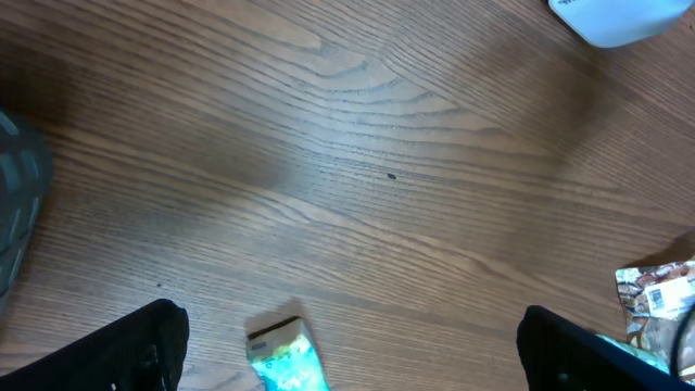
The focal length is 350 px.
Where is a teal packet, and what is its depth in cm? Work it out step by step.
Position in the image: (280, 351)
Endpoints: (256, 372), (316, 352)
Size in the image = sqrt((316 - 256)^2 + (372 - 352)^2) = 63 px
True size ≈ 4.9 cm
Distance = focal length * true size / size in the image = 350 * 4.9 / 63 = 27.2 cm
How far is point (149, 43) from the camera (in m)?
0.231
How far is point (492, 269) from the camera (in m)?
0.359
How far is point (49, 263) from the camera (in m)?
0.244
